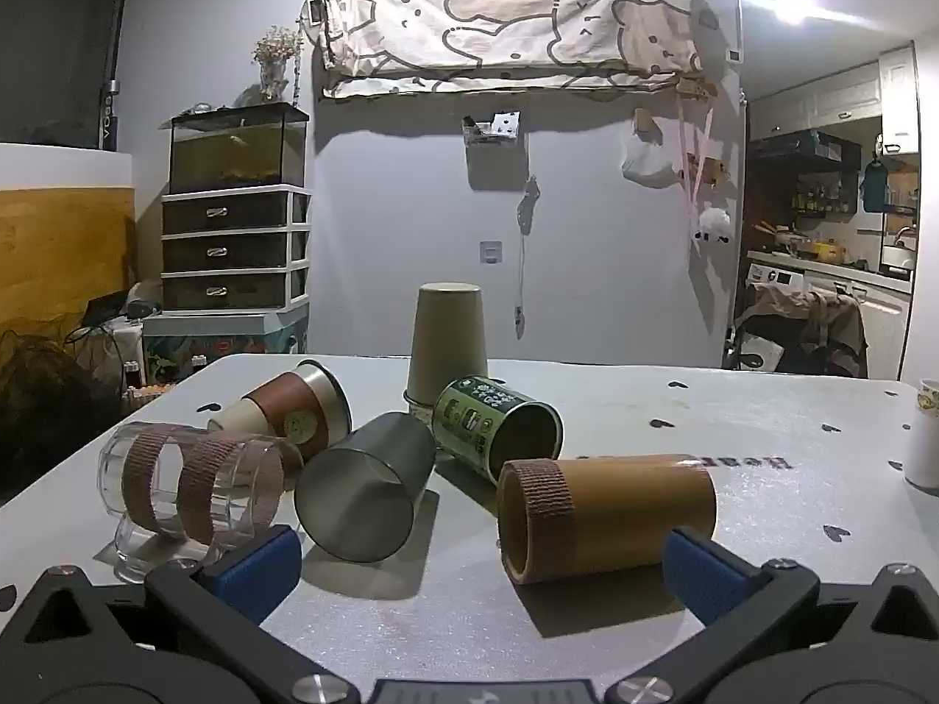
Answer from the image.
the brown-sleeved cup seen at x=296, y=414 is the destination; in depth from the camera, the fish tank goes closer
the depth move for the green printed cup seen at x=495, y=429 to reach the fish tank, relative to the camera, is farther
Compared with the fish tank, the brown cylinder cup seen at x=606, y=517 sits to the right in the photo.
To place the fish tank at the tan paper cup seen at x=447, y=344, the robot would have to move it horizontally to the right in the image.
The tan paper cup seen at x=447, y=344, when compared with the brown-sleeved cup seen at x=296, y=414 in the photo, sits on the right.
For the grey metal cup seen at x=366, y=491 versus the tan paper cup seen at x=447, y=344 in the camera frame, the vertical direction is down.
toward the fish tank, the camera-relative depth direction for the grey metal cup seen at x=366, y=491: farther
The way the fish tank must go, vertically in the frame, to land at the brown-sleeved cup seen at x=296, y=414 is down.
